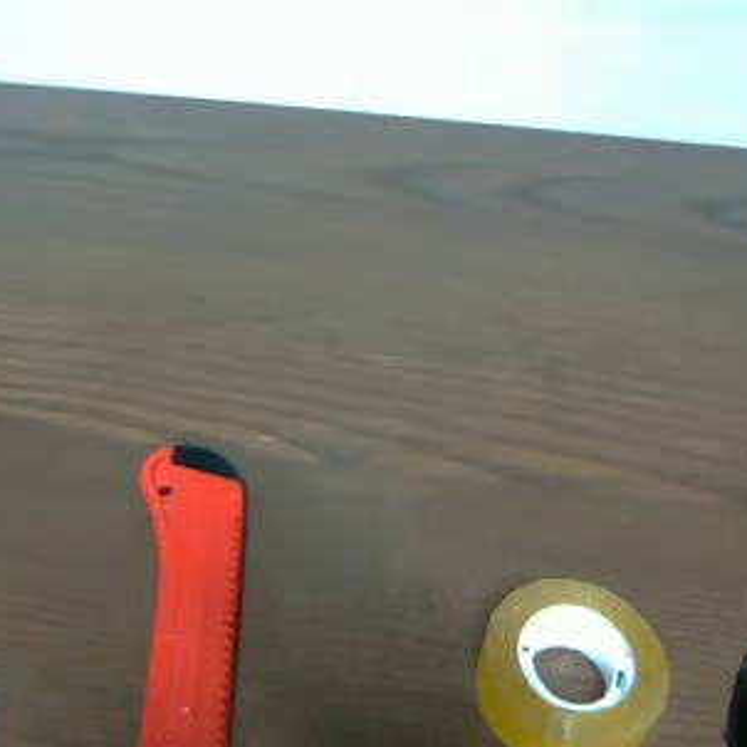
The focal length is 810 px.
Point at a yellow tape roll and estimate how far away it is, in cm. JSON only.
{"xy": [577, 738], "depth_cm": 22.3}
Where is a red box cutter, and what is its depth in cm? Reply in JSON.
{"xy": [191, 486], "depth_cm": 28.2}
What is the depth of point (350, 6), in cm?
52.0
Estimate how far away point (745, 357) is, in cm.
38.0
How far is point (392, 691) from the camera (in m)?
0.25
